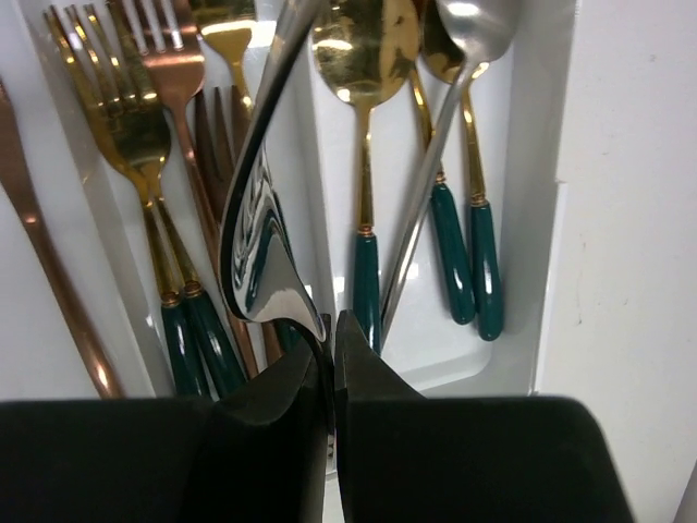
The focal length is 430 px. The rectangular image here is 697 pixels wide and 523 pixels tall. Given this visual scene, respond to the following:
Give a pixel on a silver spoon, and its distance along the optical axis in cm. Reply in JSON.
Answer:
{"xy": [420, 192], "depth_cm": 19.7}

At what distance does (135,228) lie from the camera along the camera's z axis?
0.173m

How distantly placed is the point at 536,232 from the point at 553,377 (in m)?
0.145

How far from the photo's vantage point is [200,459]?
0.109 feet

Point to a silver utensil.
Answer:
(255, 218)

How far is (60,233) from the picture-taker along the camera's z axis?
6.51 inches

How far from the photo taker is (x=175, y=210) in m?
0.174

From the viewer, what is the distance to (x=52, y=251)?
16.6 centimetres

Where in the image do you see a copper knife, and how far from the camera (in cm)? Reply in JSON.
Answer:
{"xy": [57, 275], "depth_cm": 16.9}

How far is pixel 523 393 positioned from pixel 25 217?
24.9 cm

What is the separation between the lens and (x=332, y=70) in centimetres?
16.4

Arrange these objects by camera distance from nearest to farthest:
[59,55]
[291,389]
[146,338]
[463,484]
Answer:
[463,484], [291,389], [59,55], [146,338]

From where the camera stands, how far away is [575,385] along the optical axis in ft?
1.020

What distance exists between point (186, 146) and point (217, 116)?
0.016 meters

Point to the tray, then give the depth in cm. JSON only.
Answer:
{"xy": [543, 163], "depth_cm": 19.0}

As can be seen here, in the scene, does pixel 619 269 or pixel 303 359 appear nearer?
pixel 303 359

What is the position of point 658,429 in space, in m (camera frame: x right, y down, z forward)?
(0.270, 0.145, 0.373)

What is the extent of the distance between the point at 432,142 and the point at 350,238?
0.186 ft

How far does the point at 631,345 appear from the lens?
0.313m

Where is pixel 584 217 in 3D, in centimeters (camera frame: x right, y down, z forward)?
(13.6, -2.8, 24.9)

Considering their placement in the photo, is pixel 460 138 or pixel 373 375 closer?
pixel 373 375
